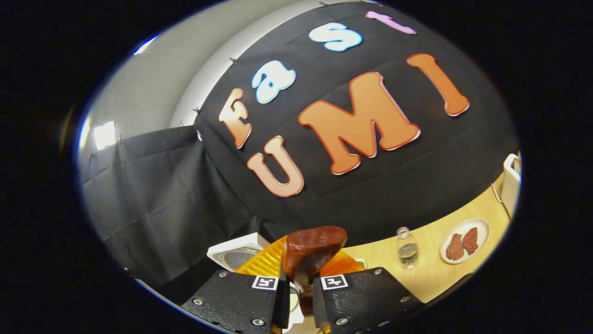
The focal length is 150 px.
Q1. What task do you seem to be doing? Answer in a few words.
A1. Handling a brown object above a table, possibly preparing food.

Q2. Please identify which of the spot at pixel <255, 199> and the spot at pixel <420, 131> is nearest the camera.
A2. The spot at pixel <420, 131>

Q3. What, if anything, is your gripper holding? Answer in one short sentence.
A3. It is holding a glossy reddish-brown object that looks like the handle of a tool or utensil.

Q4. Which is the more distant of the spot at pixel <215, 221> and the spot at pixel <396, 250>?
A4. The spot at pixel <215, 221>

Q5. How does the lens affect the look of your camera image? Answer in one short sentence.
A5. The fisheye lens gives a strongly curved, rounded view with black corners.

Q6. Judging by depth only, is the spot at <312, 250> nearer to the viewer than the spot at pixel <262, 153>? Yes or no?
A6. Yes

